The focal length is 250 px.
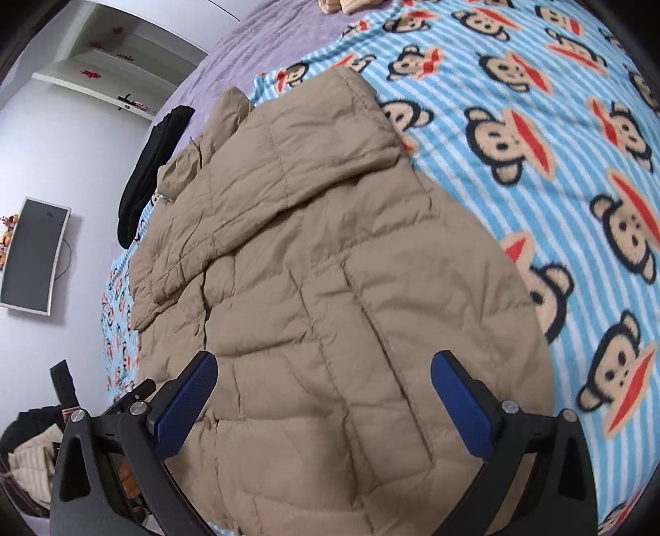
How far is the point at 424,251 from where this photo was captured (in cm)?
14.3

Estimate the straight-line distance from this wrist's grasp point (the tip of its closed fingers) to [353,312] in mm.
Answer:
38

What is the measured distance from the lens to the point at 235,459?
0.17 metres

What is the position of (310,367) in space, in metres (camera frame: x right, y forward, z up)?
(-0.008, 0.160, -0.057)

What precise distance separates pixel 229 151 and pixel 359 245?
0.21 m

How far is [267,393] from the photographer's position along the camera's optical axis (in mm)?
172

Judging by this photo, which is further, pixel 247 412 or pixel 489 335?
pixel 247 412

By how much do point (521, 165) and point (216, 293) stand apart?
30.4 centimetres

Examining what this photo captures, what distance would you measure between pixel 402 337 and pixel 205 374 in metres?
0.10

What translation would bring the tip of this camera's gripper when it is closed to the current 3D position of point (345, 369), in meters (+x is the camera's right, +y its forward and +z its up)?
(0.012, 0.019, -0.017)

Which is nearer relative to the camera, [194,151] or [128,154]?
[194,151]

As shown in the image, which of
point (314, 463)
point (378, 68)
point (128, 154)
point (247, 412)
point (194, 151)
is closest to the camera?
point (314, 463)

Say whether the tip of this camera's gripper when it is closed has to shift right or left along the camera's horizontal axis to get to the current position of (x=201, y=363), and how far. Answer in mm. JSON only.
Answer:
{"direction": "left", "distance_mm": 52}

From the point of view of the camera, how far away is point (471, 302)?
0.399 ft

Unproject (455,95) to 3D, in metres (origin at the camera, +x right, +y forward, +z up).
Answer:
(0.123, 0.164, 0.172)

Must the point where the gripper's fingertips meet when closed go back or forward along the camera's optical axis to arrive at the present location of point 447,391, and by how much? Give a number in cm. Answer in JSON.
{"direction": "back", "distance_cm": 4.3}

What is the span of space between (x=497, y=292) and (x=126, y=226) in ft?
2.83

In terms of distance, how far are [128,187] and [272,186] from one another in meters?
0.84

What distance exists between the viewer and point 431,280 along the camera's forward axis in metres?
0.14

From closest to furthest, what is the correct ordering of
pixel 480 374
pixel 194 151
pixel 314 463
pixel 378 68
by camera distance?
pixel 480 374 < pixel 314 463 < pixel 378 68 < pixel 194 151

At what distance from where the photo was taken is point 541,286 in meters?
0.12

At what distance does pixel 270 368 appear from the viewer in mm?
176

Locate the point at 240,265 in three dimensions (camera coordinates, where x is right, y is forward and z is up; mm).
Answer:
(-80, 237, 16)

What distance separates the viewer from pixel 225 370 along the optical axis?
20.5 cm

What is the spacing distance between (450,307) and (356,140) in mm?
148

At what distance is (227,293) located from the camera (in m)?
0.24
